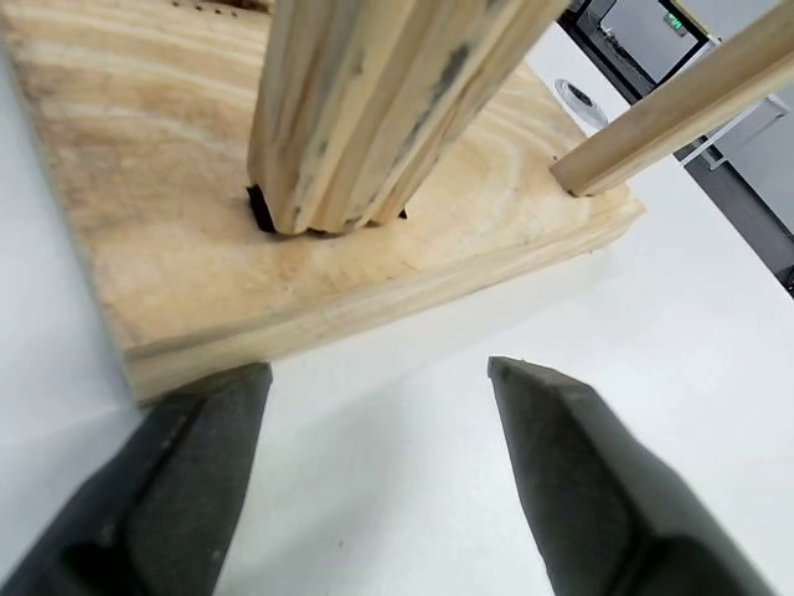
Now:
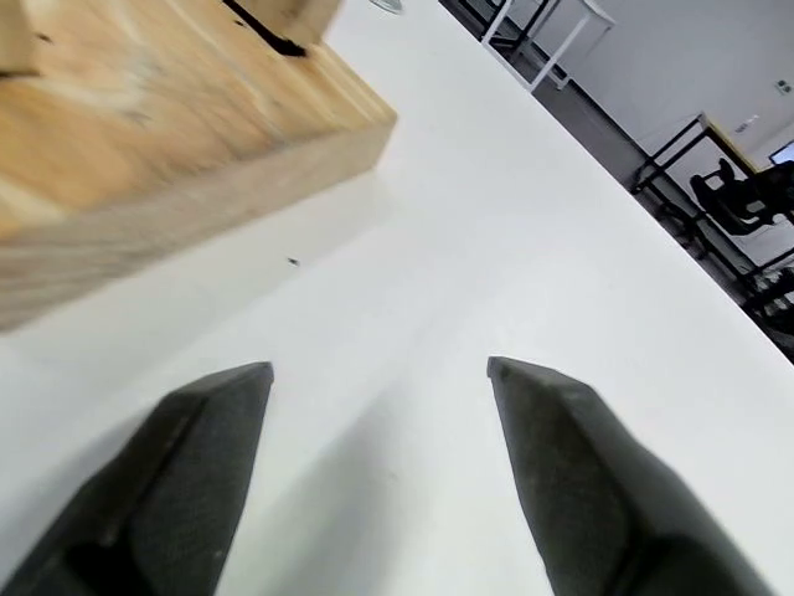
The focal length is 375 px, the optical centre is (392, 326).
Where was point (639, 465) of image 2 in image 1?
on the gripper
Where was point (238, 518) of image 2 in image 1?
on the gripper
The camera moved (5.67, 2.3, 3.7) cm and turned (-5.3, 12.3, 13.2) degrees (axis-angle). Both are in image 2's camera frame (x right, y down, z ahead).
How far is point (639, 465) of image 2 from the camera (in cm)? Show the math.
Same point in image 1: it moves with the camera, so can't triangulate
Depth ≈ 5.8 cm
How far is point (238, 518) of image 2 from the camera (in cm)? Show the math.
Same point in image 1: it moves with the camera, so can't triangulate
Depth ≈ 8.1 cm
